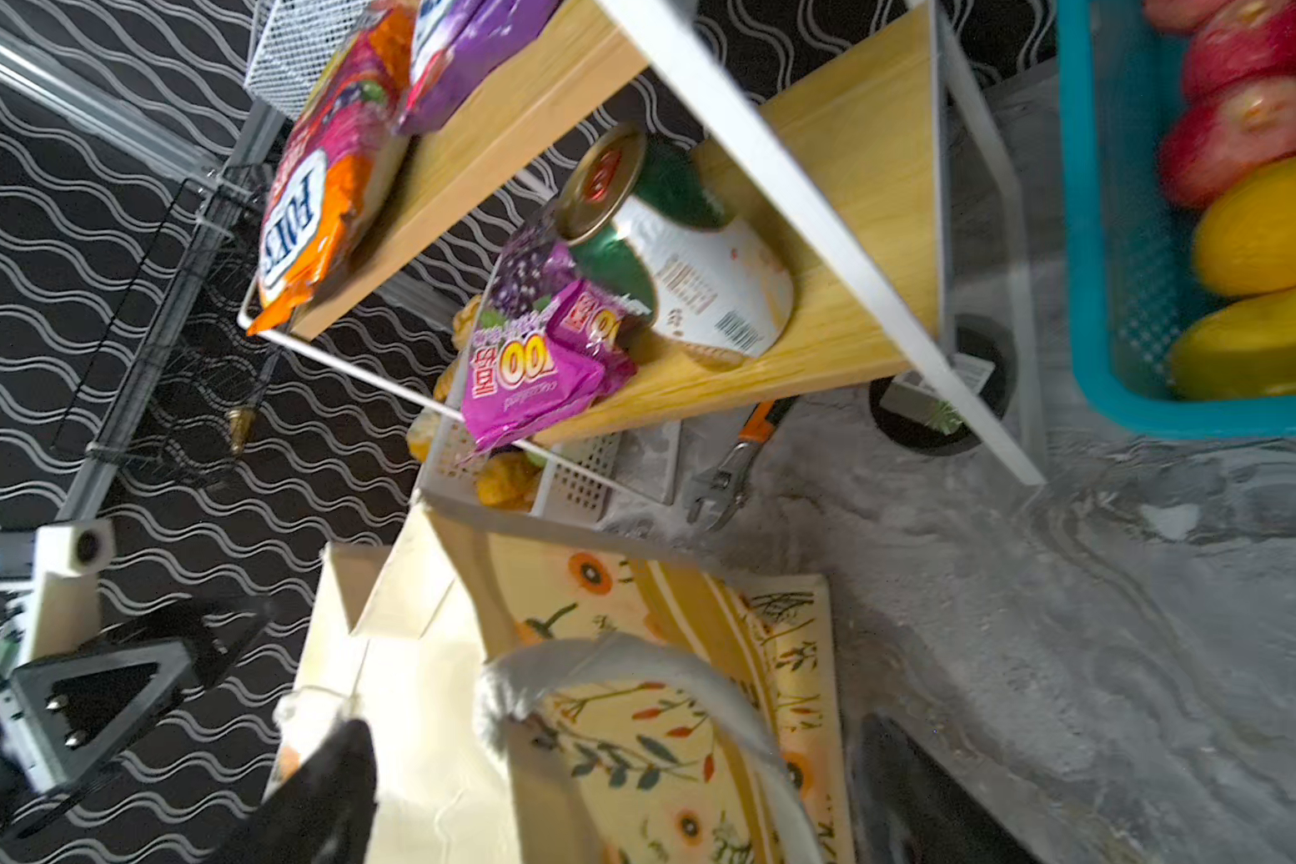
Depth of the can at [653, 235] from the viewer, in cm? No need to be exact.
22 centimetres
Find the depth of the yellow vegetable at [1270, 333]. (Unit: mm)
234 millimetres
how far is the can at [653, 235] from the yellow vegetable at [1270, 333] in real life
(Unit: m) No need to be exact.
0.26 metres
